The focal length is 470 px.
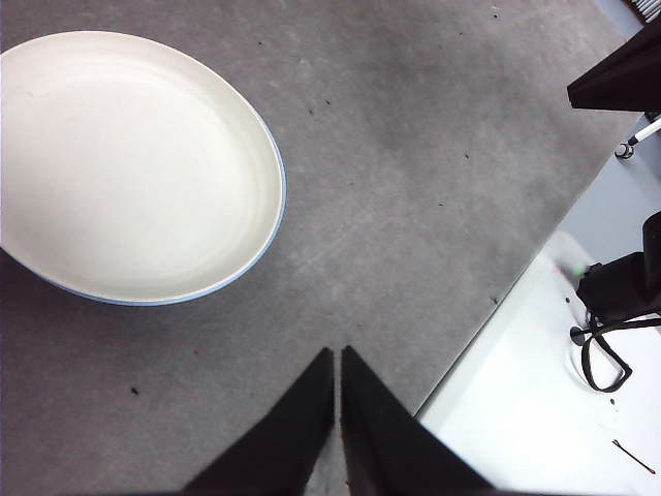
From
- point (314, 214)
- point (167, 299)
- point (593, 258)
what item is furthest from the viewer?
point (593, 258)

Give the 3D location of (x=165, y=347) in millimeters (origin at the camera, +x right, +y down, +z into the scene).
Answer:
(-114, 65, 310)

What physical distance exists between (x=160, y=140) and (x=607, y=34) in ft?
2.503

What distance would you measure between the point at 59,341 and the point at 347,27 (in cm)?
40.2

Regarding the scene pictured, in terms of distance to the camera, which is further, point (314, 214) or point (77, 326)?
point (314, 214)

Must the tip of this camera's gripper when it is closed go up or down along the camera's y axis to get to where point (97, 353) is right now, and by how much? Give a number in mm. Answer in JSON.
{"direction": "down", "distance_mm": 35}

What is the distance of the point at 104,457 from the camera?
274 mm

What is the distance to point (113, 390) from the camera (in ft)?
0.943

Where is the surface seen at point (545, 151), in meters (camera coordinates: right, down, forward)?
(0.253, -0.119, 0.576)

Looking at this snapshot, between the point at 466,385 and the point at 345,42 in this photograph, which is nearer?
the point at 466,385

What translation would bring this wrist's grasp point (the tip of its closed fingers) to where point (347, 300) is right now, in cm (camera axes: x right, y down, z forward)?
(0.7, 1.2, 25.8)

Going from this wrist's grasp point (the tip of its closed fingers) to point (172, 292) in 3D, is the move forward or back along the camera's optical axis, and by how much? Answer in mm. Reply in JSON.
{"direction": "forward", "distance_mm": 160}

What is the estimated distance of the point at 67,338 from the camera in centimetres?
28.7

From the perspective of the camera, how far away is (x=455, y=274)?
1.449 feet

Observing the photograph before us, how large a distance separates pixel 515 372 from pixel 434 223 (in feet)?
0.510

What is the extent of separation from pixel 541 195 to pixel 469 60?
0.615 feet

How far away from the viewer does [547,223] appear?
527 millimetres

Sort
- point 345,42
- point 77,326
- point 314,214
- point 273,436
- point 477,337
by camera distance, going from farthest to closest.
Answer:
point 345,42 → point 477,337 → point 314,214 → point 77,326 → point 273,436

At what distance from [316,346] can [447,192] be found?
0.219 meters

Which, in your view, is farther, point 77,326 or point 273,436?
point 77,326

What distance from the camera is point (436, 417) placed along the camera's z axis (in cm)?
37.8

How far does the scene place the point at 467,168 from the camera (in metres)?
0.503

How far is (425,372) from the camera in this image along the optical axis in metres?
0.388

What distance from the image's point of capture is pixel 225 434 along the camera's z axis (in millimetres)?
306

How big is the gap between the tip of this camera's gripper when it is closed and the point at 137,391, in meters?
0.220

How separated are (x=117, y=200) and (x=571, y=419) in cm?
42.9

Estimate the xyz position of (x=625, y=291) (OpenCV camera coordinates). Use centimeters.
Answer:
(28.5, 4.3, 46.9)
